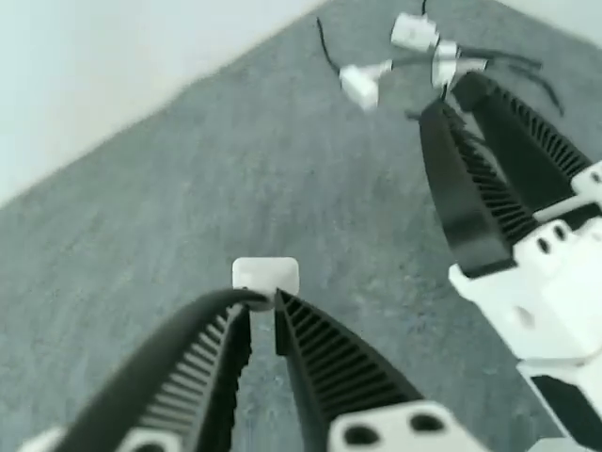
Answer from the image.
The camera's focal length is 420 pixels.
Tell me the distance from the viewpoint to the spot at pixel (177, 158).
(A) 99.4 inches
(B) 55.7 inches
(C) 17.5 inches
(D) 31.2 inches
(C) 17.5 inches
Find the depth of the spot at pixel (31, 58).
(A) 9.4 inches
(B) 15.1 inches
(B) 15.1 inches
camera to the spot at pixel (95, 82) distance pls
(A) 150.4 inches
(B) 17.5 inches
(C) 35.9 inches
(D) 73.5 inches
(B) 17.5 inches
